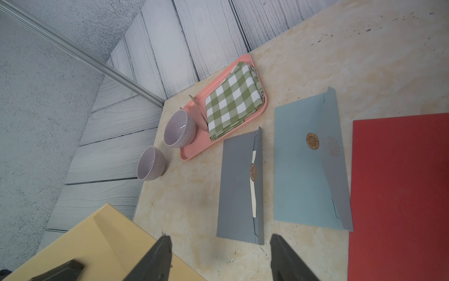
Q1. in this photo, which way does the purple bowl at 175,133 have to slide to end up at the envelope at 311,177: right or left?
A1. Right

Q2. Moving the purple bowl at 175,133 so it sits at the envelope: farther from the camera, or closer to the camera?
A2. Closer

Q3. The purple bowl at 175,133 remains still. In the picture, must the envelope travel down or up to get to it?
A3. Up

